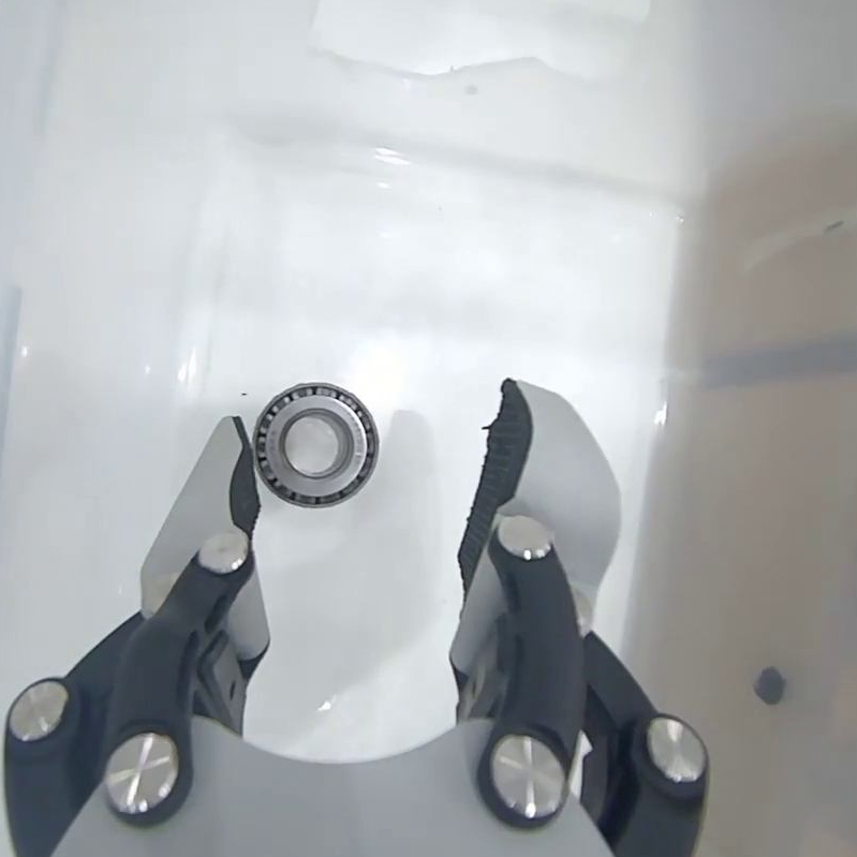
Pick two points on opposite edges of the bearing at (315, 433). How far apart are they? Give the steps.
Physical size: about 3.8 cm
Edge pixels: (315, 383), (315, 507)
Apparent size = 507 - 383 = 124 px
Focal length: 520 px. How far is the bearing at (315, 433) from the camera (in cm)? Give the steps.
Depth = focal length * physical size / apparent size = 520 * 3.8 / 124 = 15.9 cm
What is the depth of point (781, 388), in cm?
13.7
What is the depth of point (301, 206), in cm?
16.9
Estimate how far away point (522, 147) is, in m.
0.164
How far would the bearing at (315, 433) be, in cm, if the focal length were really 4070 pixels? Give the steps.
Depth = focal length * physical size / apparent size = 4070 * 3.8 / 124 = 124.7 cm
